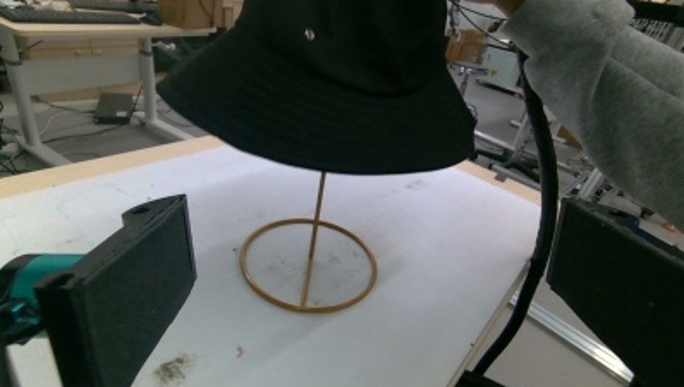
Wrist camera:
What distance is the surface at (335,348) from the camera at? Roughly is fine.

Depth: 35 cm.

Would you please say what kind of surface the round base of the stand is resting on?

A white tabletop

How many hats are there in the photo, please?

One

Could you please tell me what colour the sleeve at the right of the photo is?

Grey

